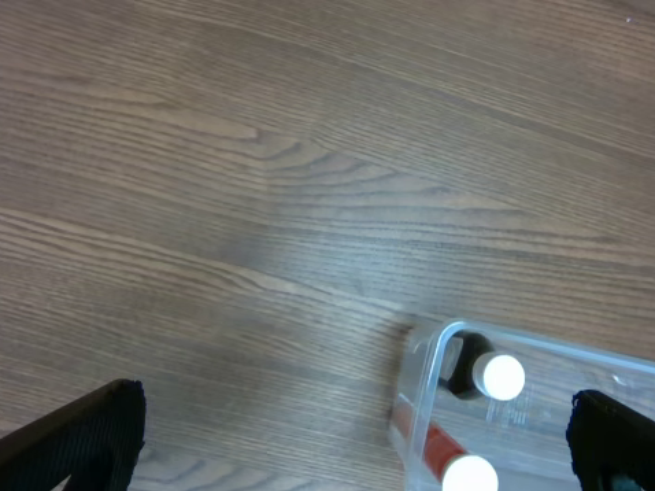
Operator question: is the white cap located at (498, 370) to the gripper's left in this view? Write 1 for yes and 0 for no.
0
how far forward must the claw go to be level with the white cap located at (498, 370)
[cm] Round it. Tell me briefly.
Something like 16 cm.
